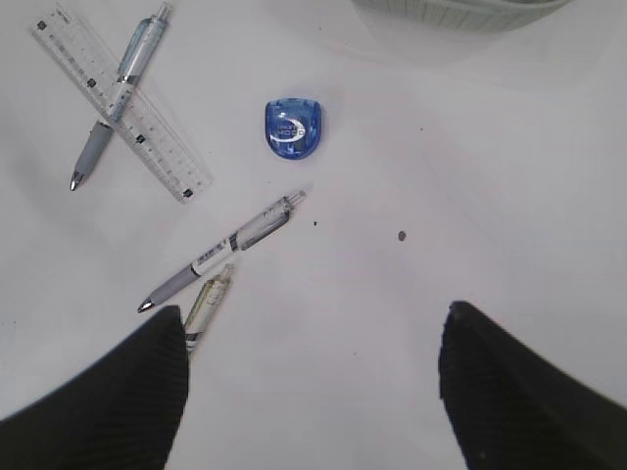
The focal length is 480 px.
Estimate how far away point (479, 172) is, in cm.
31.7
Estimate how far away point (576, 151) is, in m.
0.31
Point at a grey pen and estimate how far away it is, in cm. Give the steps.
Pixel: (275, 215)
Endpoints: (138, 312), (305, 195)
Apparent span = sqrt((305 - 138)**2 + (312 - 195)**2) = 204 px
Physical span ~ 15.1 cm
Distance = focal length * physical span / apparent span = 480 * 15.1 / 204 = 35.5 cm
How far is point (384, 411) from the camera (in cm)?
34.0
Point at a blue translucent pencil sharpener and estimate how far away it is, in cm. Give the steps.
Pixel: (292, 117)
Endpoints: (293, 98), (293, 159)
Apparent span = 159 - 98 = 61 px
Physical span ~ 4.0 cm
Distance = focal length * physical span / apparent span = 480 * 4.0 / 61 = 31.5 cm
